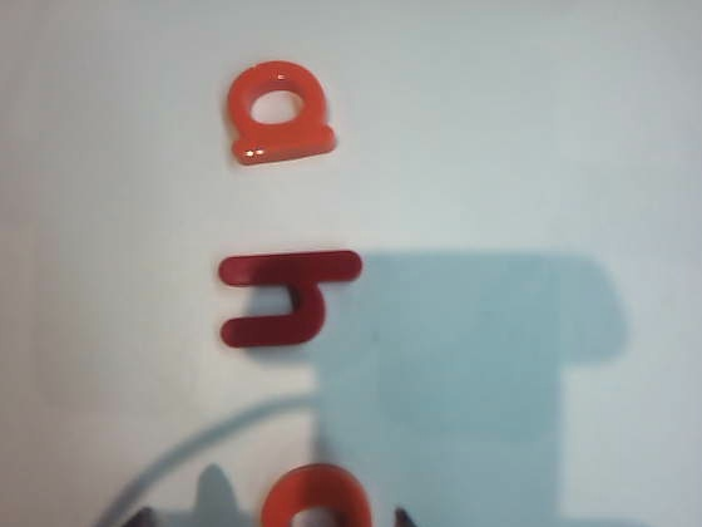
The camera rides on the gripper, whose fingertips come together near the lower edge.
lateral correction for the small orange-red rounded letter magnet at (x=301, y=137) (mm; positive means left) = -2
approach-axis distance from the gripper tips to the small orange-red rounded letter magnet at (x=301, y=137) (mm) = 66
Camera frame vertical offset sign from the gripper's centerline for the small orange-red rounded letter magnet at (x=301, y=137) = up
